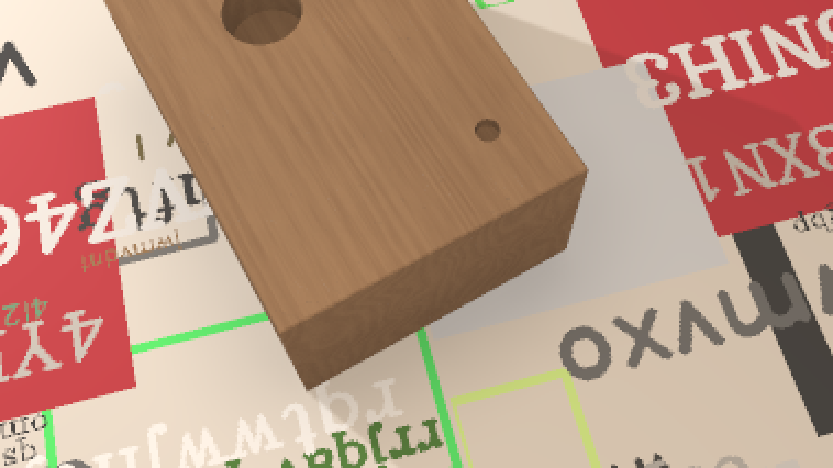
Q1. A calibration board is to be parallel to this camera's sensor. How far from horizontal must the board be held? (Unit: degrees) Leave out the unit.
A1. 23

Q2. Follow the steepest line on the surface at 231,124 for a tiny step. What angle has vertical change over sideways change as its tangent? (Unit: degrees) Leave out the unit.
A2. 0

